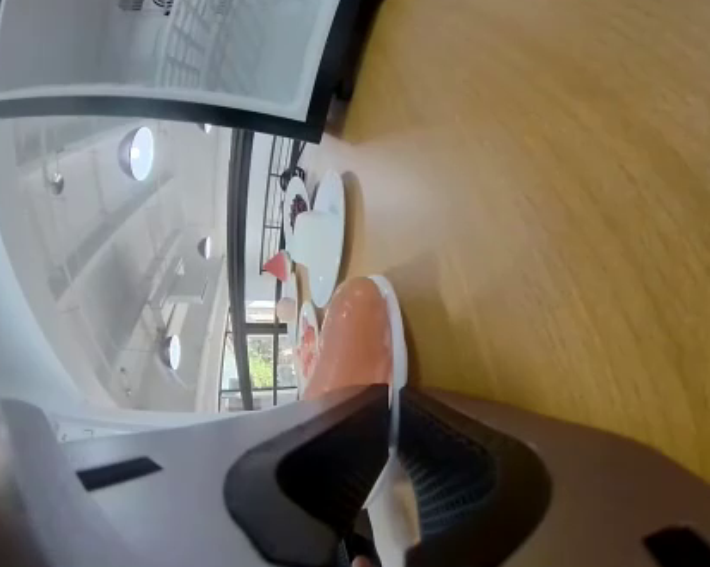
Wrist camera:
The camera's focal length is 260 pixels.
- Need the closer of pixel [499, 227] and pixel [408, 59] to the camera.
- pixel [499, 227]
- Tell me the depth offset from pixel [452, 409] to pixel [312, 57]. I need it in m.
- 0.133 metres
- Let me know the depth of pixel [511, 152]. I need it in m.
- 0.072 metres
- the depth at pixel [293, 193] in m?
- 0.445 metres
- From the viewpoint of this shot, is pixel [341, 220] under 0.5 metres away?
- yep
